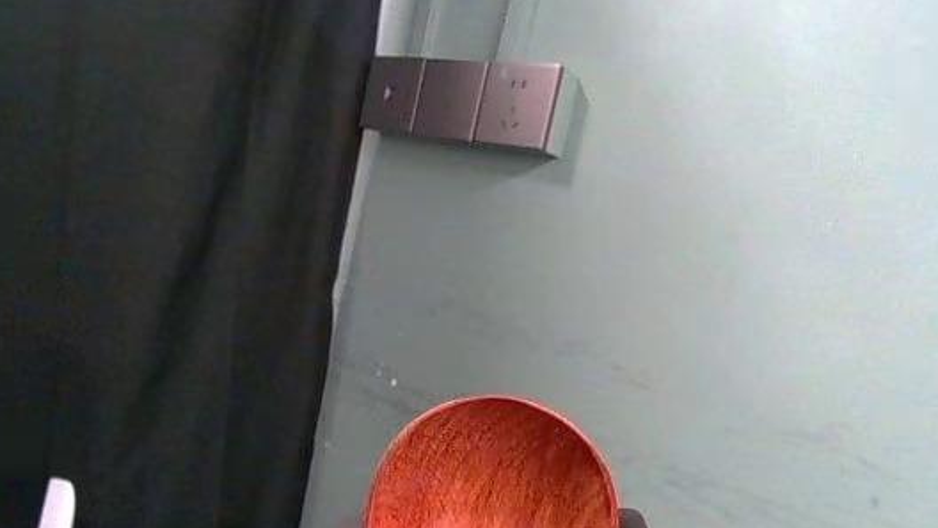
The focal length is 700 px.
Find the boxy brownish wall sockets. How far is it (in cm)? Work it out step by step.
Position in the image: (450, 100)
Endpoints: (468, 143), (480, 60)
Size in the image = √((480 - 468)² + (143 - 60)²) = 84 px
True size ≈ 8.6 cm
Depth = focal length × true size / size in the image = 700 × 8.6 / 84 = 71.7 cm
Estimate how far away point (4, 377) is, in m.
0.728
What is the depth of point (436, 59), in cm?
76.7
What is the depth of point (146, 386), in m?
0.820
